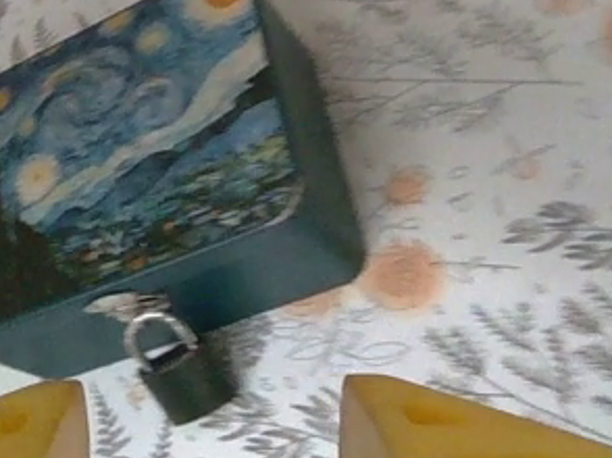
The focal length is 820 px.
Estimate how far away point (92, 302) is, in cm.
30.5
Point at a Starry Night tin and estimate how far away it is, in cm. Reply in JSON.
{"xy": [153, 157], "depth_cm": 31.7}
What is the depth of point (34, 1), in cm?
53.4
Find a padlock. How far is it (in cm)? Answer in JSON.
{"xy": [186, 379], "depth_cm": 32.2}
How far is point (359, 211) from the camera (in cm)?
34.7
